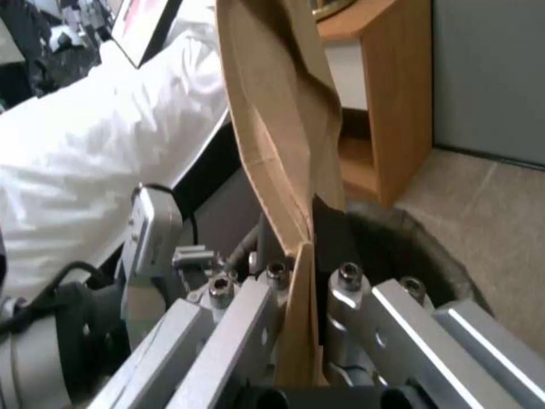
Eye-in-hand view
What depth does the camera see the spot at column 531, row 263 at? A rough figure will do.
0.61m
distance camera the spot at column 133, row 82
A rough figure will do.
0.70m
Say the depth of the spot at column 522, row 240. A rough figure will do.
0.65m
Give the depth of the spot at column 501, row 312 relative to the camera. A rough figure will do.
0.58m
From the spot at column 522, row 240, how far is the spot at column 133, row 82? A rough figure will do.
1.00m
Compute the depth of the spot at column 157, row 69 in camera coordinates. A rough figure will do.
0.72m
